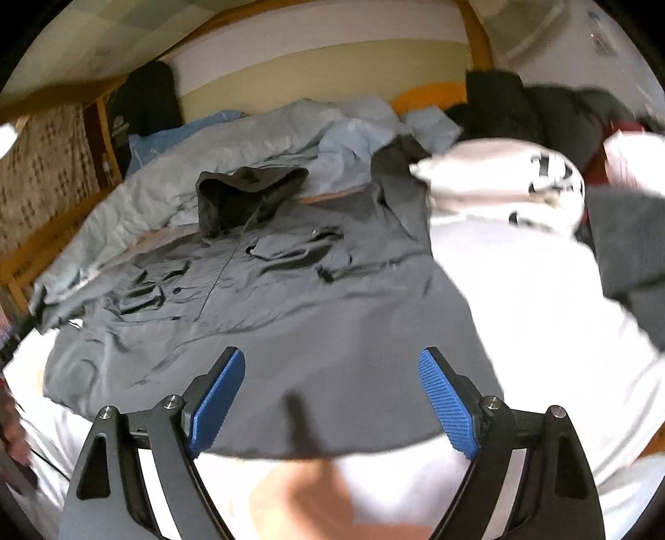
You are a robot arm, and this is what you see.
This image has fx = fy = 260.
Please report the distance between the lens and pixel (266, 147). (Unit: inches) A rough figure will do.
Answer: 28in
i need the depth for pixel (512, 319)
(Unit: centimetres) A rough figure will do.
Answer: 17cm
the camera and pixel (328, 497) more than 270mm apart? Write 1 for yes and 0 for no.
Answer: 0
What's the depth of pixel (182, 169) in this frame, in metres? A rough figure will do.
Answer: 0.68m
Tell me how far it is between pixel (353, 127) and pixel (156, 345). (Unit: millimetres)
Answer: 674mm
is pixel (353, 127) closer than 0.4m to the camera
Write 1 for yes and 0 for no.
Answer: 0
